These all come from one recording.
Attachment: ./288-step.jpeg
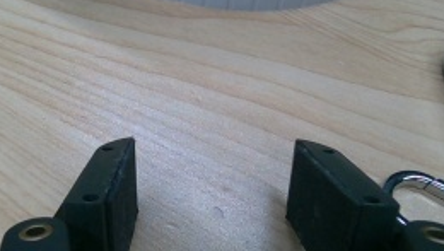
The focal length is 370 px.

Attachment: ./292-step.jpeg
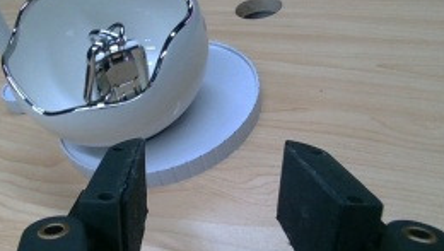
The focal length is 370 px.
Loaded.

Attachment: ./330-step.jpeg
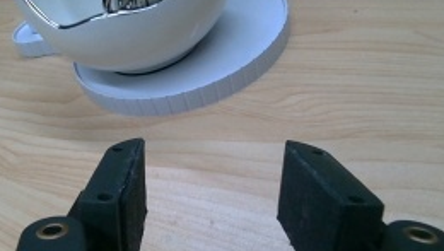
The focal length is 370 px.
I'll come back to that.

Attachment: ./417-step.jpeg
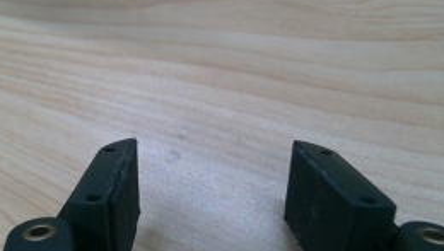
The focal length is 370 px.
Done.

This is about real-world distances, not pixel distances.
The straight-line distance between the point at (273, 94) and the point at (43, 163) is eighty-six millimetres.
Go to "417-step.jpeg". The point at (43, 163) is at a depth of one hundred twenty-four millimetres.
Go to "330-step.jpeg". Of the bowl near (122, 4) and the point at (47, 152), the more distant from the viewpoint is the point at (47, 152).
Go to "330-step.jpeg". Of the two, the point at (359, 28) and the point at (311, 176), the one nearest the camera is the point at (311, 176).
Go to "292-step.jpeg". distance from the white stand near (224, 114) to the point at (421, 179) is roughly one hundred twenty-nine millimetres
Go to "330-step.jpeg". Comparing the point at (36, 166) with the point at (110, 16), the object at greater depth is the point at (36, 166).
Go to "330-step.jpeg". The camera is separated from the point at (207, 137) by two hundred nineteen millimetres.
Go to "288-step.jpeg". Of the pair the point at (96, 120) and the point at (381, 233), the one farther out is the point at (96, 120).
